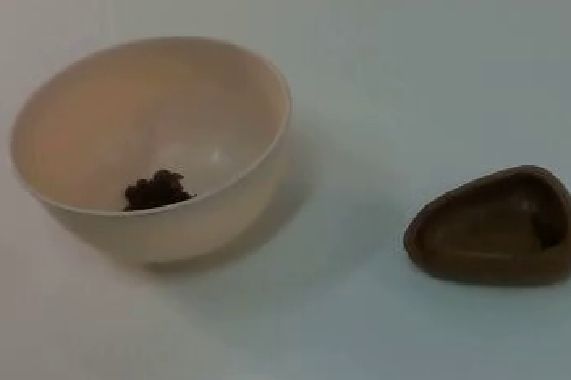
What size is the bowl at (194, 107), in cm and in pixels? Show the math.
True size: about 13.8 cm
Edges: (12, 150), (283, 150)
Size in the image = 283 - 12 = 271 px
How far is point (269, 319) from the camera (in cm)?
51.3
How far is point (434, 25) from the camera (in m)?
0.687
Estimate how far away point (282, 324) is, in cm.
51.0
